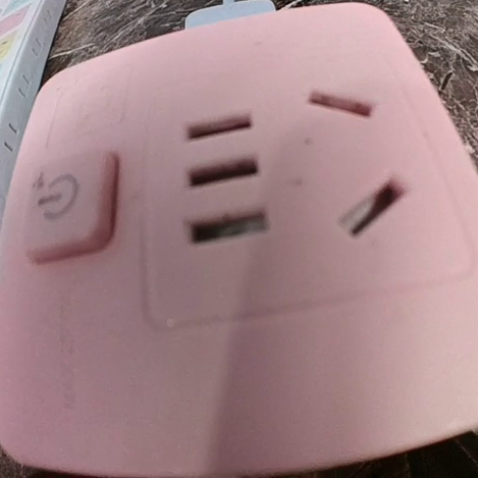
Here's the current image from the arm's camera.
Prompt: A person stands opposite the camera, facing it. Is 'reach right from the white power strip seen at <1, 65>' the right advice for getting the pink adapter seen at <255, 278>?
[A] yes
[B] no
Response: [B] no

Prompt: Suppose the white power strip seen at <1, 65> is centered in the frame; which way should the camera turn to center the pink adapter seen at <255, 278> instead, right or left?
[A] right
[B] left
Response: [A] right

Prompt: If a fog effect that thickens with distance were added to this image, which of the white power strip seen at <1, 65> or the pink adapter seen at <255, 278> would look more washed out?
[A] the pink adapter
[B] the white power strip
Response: [B] the white power strip

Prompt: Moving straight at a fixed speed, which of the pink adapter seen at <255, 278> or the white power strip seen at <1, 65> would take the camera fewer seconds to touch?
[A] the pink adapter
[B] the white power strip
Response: [A] the pink adapter

